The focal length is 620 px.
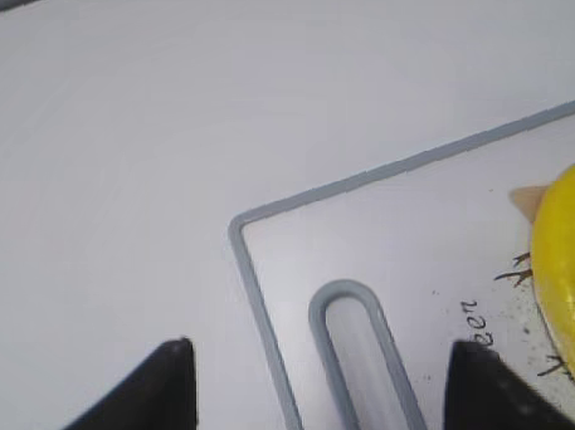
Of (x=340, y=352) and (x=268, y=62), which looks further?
(x=268, y=62)

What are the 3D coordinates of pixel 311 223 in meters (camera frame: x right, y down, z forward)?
(0.014, 0.005, 0.360)

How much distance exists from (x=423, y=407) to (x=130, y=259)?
0.185 meters

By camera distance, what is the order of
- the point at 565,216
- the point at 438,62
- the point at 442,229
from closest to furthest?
the point at 565,216 → the point at 442,229 → the point at 438,62

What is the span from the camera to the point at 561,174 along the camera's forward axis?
337mm

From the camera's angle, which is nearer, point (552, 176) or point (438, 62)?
point (552, 176)

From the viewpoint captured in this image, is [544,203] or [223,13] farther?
[223,13]

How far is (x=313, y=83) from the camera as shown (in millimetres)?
391

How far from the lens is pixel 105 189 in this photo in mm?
380

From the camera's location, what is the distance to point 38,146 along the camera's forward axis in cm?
39.2

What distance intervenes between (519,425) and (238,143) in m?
0.313

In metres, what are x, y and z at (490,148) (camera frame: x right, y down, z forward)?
(0.121, -0.039, 0.366)

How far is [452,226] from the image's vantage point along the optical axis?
1.158ft

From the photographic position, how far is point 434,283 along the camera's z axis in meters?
0.344

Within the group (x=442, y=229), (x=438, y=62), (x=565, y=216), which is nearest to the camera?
(x=565, y=216)

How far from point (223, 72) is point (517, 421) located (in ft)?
1.124

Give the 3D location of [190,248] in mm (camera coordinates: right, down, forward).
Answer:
(-57, 20, 364)

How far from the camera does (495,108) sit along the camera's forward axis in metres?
0.376

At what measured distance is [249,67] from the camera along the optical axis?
398mm

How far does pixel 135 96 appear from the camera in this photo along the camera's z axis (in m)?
0.398

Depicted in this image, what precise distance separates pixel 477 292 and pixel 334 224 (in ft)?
0.292

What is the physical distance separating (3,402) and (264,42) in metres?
0.263
